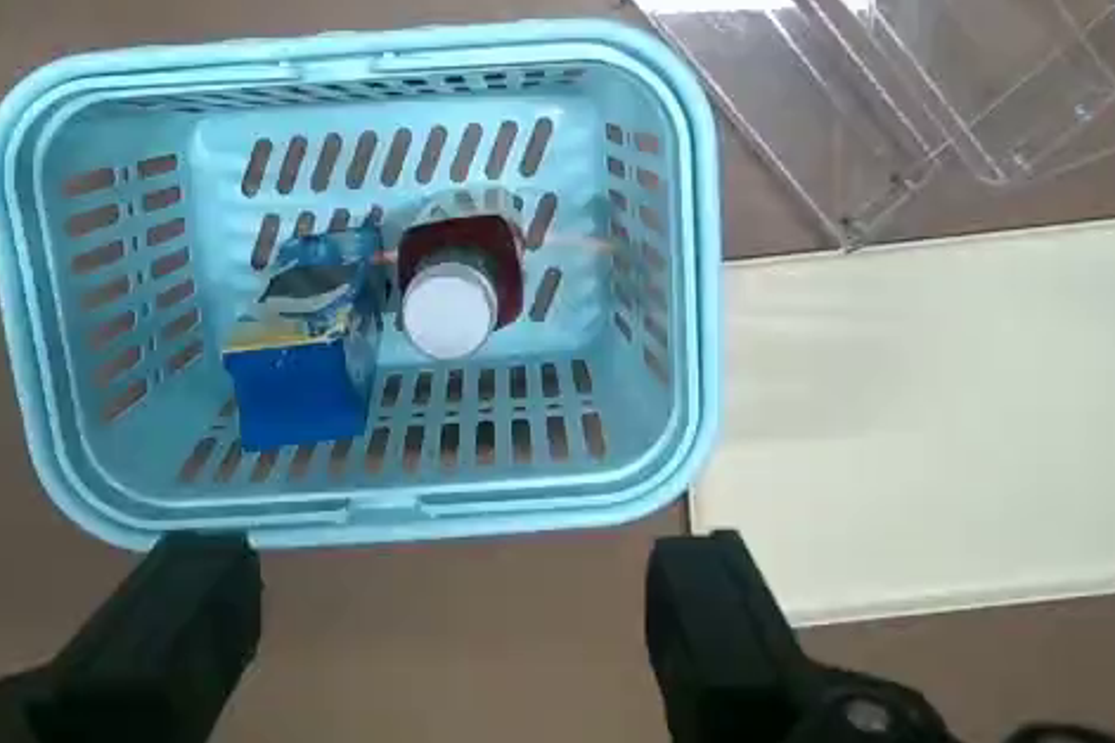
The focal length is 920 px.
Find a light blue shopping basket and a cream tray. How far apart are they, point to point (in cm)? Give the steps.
Light blue shopping basket: at (344, 69), depth ≈ 39.6 cm
Cream tray: at (981, 398), depth ≈ 60.5 cm
Difference across the image ≈ 42.1 cm
Depth difference = 60.5 - 39.6 = 20.9 cm
Distance = √(difference across the image² + depth difference²) = √(42.1² + 20.9²) = 47.0 cm
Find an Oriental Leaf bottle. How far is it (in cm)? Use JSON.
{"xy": [450, 292], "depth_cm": 38.1}
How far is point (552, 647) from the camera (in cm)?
64.6
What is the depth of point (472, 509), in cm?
43.2
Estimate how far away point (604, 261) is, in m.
0.58
